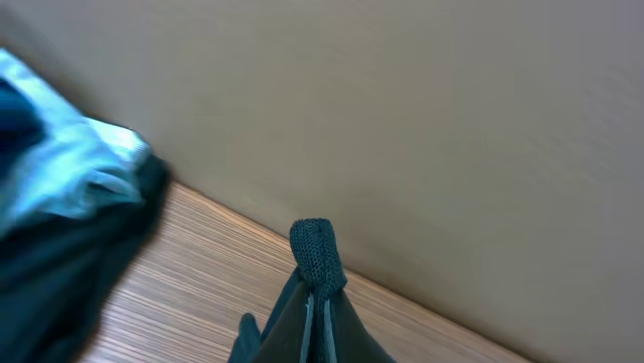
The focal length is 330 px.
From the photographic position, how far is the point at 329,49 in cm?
18.1

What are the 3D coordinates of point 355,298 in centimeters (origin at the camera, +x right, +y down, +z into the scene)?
(3.4, 11.7, 33.0)

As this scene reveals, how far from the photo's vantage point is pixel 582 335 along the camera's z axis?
0.989 feet

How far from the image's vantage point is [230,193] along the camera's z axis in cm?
30.4

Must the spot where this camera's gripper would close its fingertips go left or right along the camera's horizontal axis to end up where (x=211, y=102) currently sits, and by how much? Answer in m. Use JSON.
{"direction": "left", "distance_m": 0.078}

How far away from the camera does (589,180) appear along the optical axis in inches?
7.43

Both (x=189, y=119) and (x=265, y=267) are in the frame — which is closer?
(x=189, y=119)

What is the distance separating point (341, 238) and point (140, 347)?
0.18 metres

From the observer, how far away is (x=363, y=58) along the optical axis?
178 millimetres

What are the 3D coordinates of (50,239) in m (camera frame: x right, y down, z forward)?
(-0.178, 0.037, 0.211)

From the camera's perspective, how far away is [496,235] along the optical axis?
0.792 ft

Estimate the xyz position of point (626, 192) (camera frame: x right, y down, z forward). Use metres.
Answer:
(0.176, 0.005, 0.187)

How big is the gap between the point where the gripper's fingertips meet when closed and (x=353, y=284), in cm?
25.6

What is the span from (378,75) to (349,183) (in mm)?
90

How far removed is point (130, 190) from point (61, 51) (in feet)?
0.39

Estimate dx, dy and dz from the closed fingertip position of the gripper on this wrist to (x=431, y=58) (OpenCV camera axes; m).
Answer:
(0.057, -0.097, 0.073)

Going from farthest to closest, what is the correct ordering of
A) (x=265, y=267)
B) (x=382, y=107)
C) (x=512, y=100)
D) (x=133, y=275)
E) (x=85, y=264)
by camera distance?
(x=265, y=267) → (x=133, y=275) → (x=85, y=264) → (x=382, y=107) → (x=512, y=100)

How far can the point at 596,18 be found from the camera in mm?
136

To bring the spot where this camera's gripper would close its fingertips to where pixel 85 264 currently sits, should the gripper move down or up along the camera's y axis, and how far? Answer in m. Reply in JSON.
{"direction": "down", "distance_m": 0.022}

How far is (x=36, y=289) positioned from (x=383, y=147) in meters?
0.23

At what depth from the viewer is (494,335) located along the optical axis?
348mm

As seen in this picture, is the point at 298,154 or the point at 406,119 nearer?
the point at 406,119

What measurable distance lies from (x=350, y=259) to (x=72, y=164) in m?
0.24

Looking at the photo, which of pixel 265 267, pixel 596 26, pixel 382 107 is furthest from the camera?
pixel 265 267

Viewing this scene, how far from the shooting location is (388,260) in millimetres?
306

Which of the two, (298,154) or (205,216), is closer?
(298,154)

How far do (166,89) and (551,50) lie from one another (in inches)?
9.32
